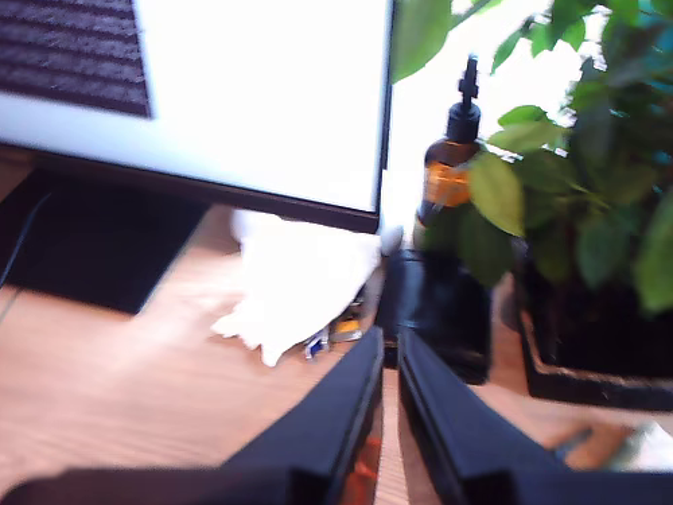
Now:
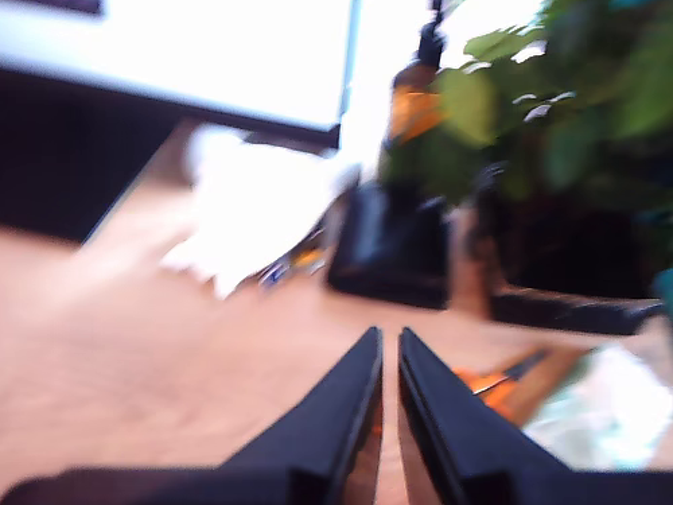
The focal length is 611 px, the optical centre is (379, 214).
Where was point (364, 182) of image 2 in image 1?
[402, 249]
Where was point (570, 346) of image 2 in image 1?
[613, 425]
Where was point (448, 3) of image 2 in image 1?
[480, 82]
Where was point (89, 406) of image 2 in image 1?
hidden
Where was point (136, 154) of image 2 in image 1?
[187, 221]
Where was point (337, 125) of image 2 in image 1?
[374, 209]
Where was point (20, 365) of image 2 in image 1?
[79, 441]
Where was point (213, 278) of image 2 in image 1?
[260, 345]
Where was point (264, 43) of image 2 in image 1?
[299, 139]
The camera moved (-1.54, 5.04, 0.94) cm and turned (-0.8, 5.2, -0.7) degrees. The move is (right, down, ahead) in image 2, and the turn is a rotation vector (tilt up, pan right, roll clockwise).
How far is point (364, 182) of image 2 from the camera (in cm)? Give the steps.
In image 1: (402, 249)
Lens distortion: small
With the camera's turn undone = (402, 249) rotated by (0.8, -5.2, 0.7) degrees = (346, 240)
Shift in y = 240 - 182 = 58 px
Pixels from centre = 240 - 214 = 26 px
Depth = (focal length × move down - pixels from centre × move ahead) / shift = (611 × 5.04 - 26 × 0.94) / 58 = (3079.44 - 24.44) / 58 = 3055 / 58 = 52.7 cm
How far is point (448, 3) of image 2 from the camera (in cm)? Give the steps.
In image 1: (480, 82)
Lens distortion: small
With the camera's turn undone = (480, 82) rotated by (0.8, -5.2, 0.7) degrees = (426, 75)
Shift in y = 75 - 3 = 72 px
Pixels from centre = 75 - 214 = -139 px
Depth = (focal length × move down - pixels from centre × move ahead) / shift = (611 × 5.04 - (-139) × 0.94) / 72 = (3079.44 - (-130.66)) / 72 = 3210.1 / 72 = 44.6 cm
